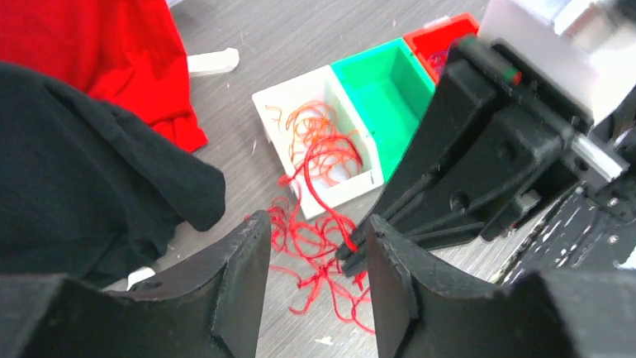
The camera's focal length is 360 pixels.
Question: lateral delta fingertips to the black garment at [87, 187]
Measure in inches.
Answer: From here, 8.2 inches to the left.

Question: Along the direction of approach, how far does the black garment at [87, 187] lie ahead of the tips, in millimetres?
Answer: About 112 millimetres.

